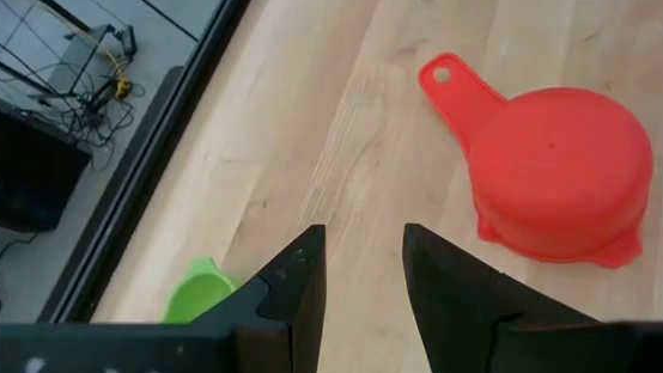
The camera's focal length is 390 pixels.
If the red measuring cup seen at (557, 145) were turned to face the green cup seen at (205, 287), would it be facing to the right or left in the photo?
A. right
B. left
B
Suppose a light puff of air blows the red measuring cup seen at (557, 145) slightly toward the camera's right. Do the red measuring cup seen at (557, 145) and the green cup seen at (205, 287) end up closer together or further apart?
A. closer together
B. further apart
B
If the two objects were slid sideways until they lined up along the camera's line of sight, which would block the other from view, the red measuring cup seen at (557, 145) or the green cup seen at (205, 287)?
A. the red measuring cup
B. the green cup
A
